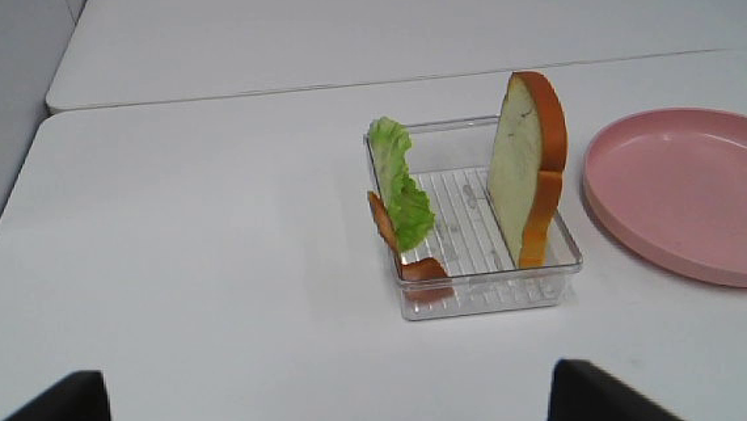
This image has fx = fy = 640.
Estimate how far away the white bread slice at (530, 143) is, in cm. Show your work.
Real size ~ 14.5 cm
Edge pixels: (513, 262), (540, 74)
Size in the image = sqrt((540 - 513)**2 + (262 - 74)**2) = 190 px
Distance = focal length * real size / size in the image = 640 * 14.5 / 190 = 48.8 cm
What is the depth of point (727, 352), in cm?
45.8
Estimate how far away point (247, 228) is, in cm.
57.1
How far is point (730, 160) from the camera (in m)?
0.59
